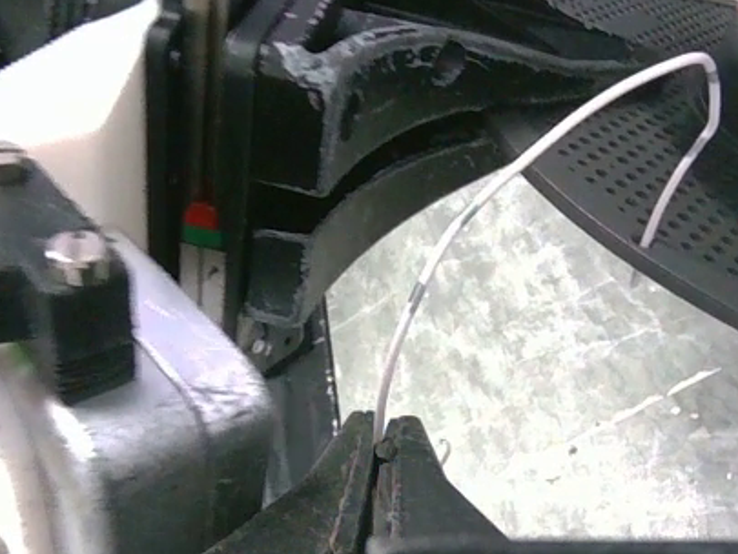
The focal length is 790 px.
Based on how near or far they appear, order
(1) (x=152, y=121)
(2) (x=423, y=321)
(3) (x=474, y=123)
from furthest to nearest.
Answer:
(2) (x=423, y=321), (3) (x=474, y=123), (1) (x=152, y=121)

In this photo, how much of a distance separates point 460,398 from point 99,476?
1.129 feet

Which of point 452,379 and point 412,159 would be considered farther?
point 452,379

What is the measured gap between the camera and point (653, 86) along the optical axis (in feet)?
0.629

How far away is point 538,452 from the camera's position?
0.364m

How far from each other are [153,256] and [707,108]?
131 millimetres

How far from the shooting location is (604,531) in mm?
325

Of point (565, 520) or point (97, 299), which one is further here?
point (565, 520)

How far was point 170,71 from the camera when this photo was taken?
0.120 meters

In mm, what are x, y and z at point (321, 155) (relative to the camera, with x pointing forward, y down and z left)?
(122, -18, 7)

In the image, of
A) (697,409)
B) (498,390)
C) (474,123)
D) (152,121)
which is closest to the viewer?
(152,121)

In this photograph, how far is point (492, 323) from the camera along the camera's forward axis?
1.363 feet

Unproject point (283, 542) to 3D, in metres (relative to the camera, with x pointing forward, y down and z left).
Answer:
(0.082, 0.028, 0.009)

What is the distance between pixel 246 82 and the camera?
0.382 ft

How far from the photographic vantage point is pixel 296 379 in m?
0.520

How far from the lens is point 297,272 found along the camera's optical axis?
136 mm

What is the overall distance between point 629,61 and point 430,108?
64 mm

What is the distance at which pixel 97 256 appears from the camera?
0.254ft

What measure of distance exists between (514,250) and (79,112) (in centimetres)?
34.0

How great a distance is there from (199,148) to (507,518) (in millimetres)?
285

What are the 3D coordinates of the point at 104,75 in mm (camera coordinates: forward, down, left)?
(110, -27, 35)

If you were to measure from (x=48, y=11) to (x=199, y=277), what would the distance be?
52mm

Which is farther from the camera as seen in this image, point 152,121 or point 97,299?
point 152,121
